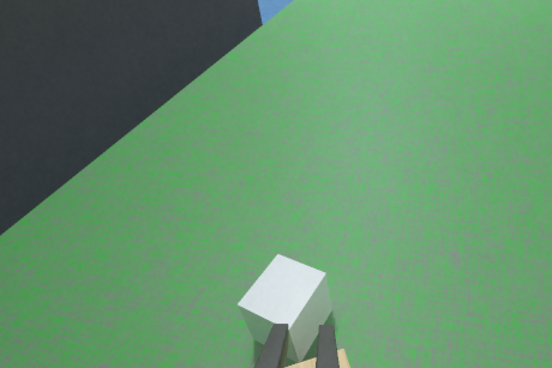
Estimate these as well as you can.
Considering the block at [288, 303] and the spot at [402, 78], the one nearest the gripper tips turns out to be the block at [288, 303].
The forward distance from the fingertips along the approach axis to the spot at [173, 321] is 2.9 inches.
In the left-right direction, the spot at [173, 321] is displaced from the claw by 3.3 inches left.
